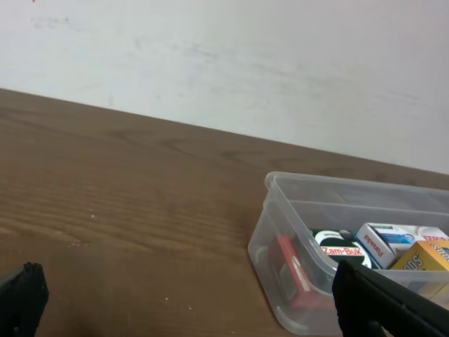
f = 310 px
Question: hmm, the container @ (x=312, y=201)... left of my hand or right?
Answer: right

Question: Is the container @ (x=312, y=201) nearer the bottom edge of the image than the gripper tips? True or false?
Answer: false

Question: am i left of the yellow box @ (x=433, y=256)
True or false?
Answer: true

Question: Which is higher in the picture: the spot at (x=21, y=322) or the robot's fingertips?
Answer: the robot's fingertips

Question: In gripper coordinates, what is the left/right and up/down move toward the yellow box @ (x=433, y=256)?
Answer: 233 mm to the right and 123 mm down

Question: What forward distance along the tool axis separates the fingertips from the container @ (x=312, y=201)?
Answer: 223 mm

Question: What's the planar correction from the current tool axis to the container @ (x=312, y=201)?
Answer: 148 mm to the right and 113 mm down

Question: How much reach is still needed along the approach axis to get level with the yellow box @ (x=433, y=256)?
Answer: 145 mm

